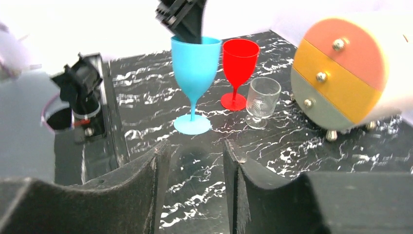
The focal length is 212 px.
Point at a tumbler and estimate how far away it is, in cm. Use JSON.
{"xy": [262, 100], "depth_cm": 45.7}
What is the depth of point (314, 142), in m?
0.51
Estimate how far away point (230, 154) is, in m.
0.11
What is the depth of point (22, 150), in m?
0.47
